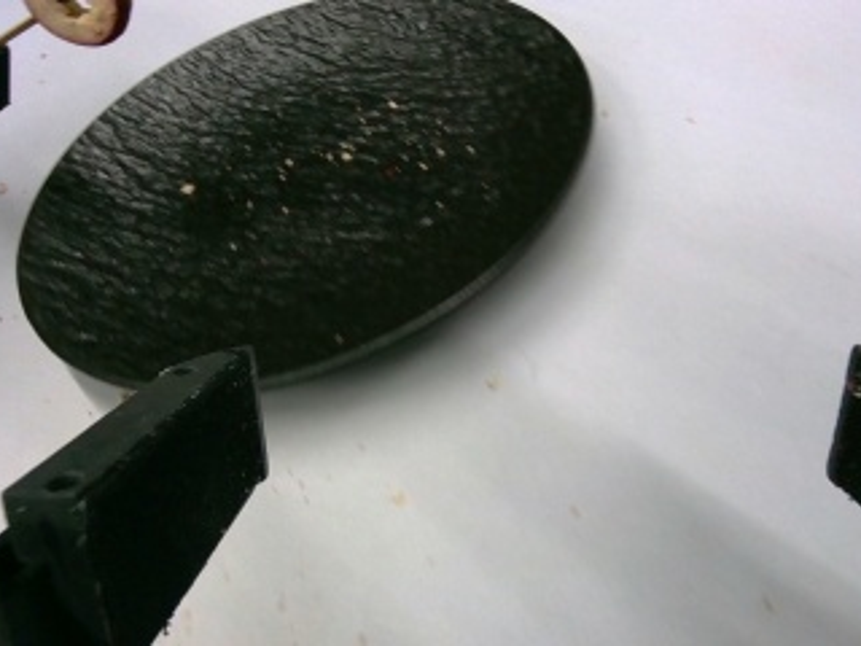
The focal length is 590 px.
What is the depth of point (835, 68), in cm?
21.5
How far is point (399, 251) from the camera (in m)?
0.182
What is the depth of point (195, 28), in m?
0.334
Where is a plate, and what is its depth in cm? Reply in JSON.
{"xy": [297, 173], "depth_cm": 22.0}
